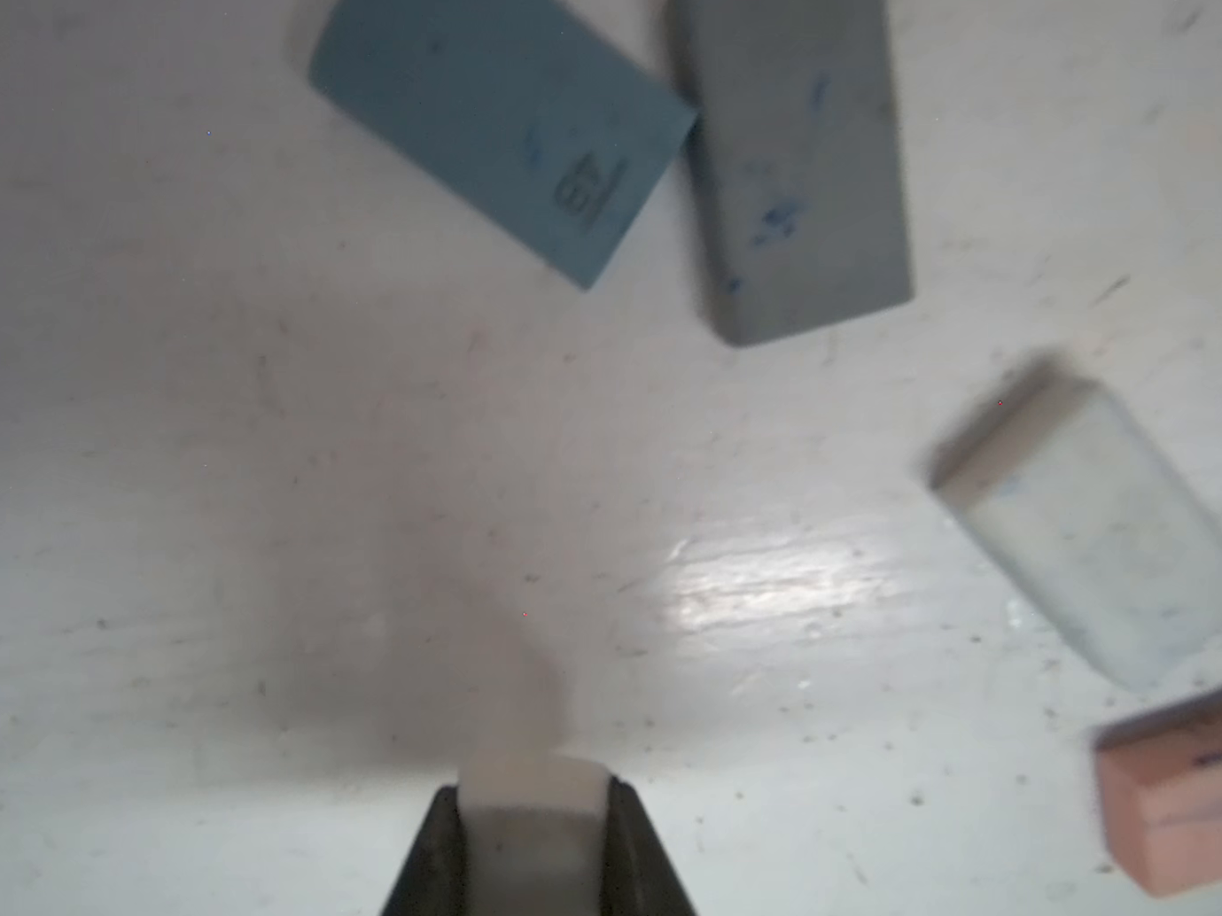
> If the light blue eraser seen at x=455, y=56 were moved to the other side of the white eraser seen at x=1069, y=495, which way would it travel in the picture, right or left?
Right.
> Suppose a straight sweep across the picture passes the white eraser seen at x=1069, y=495 and then the light blue eraser seen at x=455, y=56. Does it end on the left or right side?
Left.
